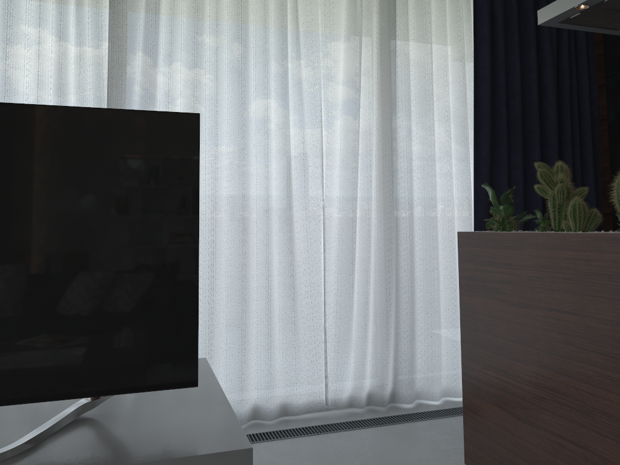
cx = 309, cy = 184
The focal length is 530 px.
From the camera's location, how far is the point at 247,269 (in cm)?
272

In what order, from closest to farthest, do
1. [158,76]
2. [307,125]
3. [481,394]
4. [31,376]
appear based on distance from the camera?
1. [31,376]
2. [481,394]
3. [158,76]
4. [307,125]

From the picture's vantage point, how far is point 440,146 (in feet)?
10.4

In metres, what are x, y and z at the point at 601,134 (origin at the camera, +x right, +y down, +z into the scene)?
(1.88, -0.33, 3.46)

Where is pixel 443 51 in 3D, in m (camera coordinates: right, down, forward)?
(0.80, -0.80, 3.20)

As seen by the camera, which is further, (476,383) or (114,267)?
(476,383)

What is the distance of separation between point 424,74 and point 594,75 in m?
1.24

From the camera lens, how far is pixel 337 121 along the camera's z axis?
2998 mm

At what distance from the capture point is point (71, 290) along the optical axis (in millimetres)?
1283

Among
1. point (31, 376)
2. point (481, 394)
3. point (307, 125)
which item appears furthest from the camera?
point (307, 125)

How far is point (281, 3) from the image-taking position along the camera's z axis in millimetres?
2877

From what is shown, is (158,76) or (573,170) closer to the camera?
(158,76)

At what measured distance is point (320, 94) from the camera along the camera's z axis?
2.94 metres

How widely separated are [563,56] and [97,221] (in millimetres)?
3114

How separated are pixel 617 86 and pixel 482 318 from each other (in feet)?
6.77

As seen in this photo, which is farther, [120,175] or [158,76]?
[158,76]

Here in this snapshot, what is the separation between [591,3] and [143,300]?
1.86 meters

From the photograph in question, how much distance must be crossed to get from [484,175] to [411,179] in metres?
0.45

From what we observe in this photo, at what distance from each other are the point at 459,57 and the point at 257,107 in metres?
1.27

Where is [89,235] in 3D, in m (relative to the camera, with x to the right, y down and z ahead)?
(-0.54, 0.12, 1.30)

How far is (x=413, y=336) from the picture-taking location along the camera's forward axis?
299cm

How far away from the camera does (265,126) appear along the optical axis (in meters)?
2.82

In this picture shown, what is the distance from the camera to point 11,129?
127 cm
